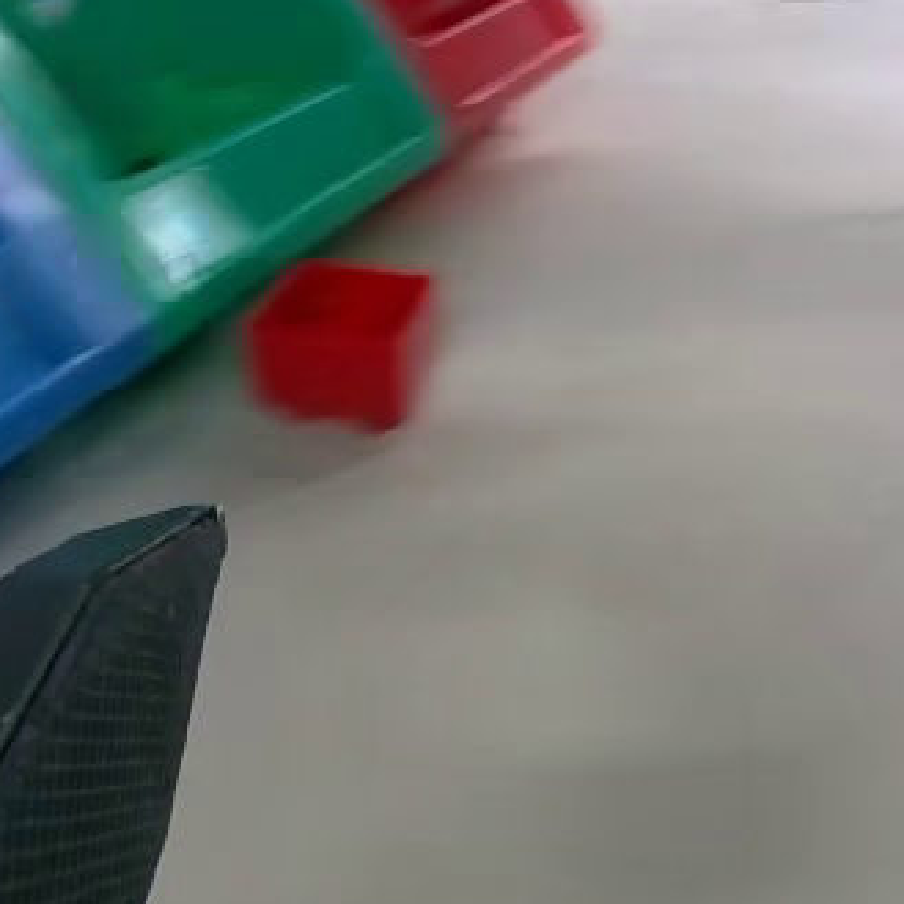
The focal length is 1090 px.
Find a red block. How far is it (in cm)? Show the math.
Pixel: (347, 314)
Opposite edges: (329, 418), (349, 268)
Size in the image = sqrt((349 - 329)^2 + (418 - 268)^2) = 151 px
Physical size: about 3.2 cm
Distance = focal length * physical size / size in the image = 1090 * 3.2 / 151 = 23.1 cm
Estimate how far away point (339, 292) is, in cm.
22.6
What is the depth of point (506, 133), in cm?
37.8
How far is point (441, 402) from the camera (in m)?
0.233
